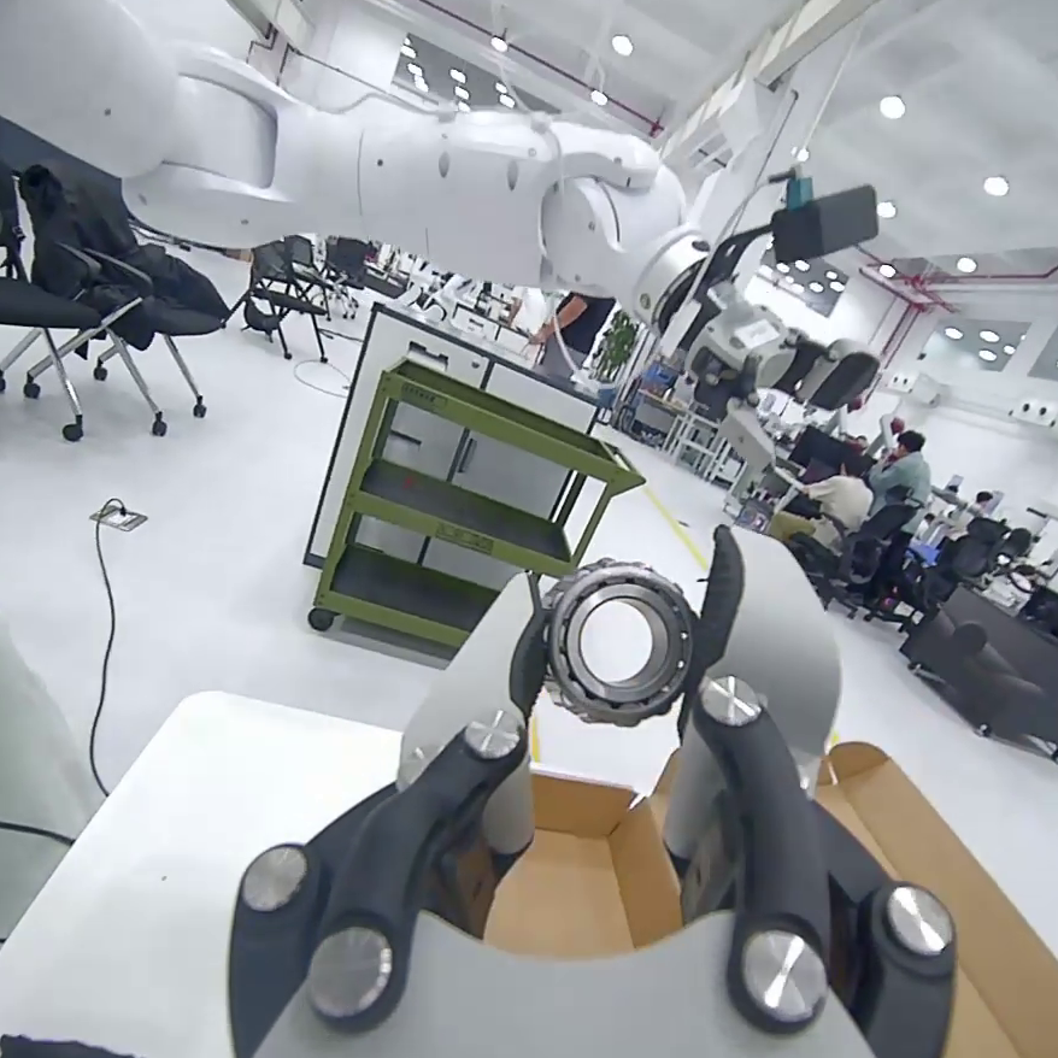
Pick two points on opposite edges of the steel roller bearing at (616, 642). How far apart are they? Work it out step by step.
Real size ≈ 3.3 cm
Opposite edges: (609, 722), (625, 562)
Apparent size = sqrt((625 - 609)^2 + (722 - 562)^2) = 161 px
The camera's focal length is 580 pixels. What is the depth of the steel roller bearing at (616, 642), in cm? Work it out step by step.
Distance from the camera = focal length * real size / apparent size = 580 * 3.3 / 161 = 11.9 cm
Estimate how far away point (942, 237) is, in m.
5.669
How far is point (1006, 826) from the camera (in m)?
2.202
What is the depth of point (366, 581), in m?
1.674
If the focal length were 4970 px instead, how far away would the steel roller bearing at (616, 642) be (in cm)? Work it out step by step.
Distance from the camera = focal length * real size / apparent size = 4970 * 3.3 / 161 = 101.9 cm
